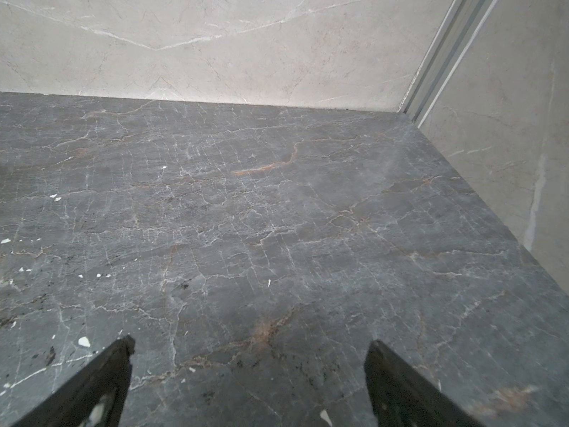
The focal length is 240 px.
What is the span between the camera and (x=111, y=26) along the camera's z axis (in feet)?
1.017

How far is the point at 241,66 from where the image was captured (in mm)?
378

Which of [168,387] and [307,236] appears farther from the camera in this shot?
[307,236]

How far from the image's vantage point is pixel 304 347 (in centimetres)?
17.0

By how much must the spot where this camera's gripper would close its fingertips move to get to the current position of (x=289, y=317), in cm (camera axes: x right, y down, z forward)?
(1.7, 2.3, 8.7)

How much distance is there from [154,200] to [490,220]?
35.8 centimetres

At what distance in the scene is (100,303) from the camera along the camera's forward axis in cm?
15.7

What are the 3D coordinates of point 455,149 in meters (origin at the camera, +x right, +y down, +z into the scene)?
(0.253, -0.091, 0.402)

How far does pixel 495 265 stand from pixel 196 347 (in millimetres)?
272

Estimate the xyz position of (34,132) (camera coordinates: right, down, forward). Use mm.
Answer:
(-314, -96, 259)

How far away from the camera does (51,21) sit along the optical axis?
0.953ft

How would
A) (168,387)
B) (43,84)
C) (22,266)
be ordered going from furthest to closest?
1. (43,84)
2. (22,266)
3. (168,387)

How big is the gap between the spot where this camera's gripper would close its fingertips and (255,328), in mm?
82

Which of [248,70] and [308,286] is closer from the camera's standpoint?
[308,286]

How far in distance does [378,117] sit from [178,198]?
0.350 m

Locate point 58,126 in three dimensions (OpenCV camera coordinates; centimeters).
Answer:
(-29.6, -10.8, 27.4)

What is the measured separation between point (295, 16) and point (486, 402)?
1.439 feet

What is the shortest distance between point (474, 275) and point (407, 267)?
60mm

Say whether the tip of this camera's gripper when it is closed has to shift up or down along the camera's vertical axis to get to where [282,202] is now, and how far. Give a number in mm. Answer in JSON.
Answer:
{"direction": "up", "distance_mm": 61}

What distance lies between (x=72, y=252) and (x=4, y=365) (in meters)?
0.077

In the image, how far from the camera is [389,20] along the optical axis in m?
0.384

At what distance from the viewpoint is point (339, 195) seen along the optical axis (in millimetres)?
278

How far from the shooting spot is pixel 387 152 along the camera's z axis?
355 millimetres

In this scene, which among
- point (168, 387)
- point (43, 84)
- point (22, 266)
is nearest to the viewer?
point (168, 387)

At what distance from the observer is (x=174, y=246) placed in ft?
0.649

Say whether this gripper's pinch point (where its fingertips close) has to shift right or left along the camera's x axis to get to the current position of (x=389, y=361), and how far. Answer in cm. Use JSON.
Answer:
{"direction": "right", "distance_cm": 4.9}

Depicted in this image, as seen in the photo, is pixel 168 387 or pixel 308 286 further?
pixel 308 286
